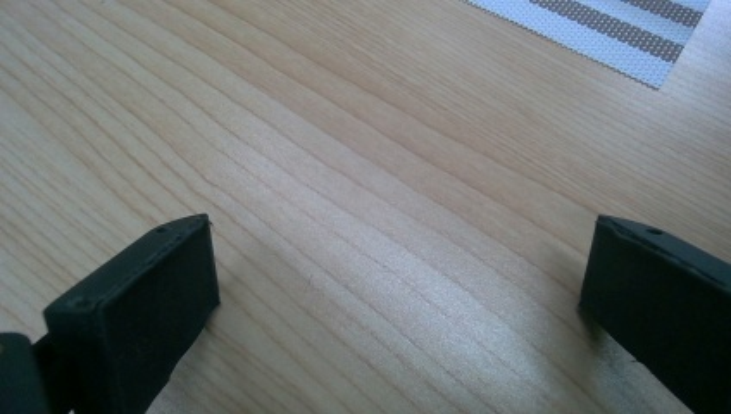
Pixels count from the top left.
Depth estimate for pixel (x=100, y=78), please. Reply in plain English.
Somewhere near 13.1 cm.
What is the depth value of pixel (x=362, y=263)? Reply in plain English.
About 10.2 cm from the camera.
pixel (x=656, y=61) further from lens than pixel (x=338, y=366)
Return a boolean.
True
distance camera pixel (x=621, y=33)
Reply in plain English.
13.9 cm from the camera.
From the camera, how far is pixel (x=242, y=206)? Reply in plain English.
About 11.0 cm from the camera.
